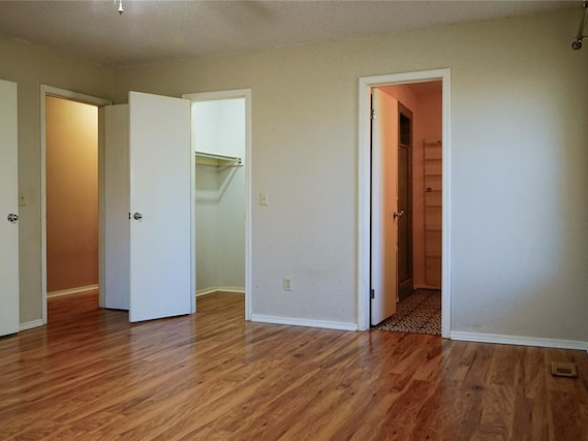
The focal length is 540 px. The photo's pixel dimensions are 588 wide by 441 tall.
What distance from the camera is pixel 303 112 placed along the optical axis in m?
4.62

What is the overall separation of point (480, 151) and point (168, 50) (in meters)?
2.78

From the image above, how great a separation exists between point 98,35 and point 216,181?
2.41 metres

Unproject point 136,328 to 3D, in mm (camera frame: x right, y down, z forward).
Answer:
(-1299, 897, 4482)

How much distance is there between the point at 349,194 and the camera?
448 centimetres

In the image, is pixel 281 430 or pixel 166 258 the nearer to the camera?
pixel 281 430

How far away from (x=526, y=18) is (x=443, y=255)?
1806mm

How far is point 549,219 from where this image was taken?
3.88 meters

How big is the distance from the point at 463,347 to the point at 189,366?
192cm

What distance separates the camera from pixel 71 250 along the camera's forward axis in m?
6.34

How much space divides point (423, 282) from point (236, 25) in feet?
13.8

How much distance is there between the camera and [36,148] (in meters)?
4.60

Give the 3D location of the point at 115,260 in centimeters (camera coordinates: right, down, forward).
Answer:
(-176, 40, 534)

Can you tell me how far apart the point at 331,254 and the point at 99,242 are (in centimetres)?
242

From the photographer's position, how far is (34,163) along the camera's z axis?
180 inches

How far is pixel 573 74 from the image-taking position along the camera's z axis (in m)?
3.81

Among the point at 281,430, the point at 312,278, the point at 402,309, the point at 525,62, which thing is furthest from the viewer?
the point at 402,309

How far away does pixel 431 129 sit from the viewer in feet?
22.9

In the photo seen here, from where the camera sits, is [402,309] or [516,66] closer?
[516,66]

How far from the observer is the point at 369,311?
177 inches

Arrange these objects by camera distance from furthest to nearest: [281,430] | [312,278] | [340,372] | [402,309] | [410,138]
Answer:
[410,138], [402,309], [312,278], [340,372], [281,430]

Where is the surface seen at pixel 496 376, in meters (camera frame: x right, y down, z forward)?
(1.19, 0.92, 3.21)

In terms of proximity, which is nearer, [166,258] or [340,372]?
[340,372]
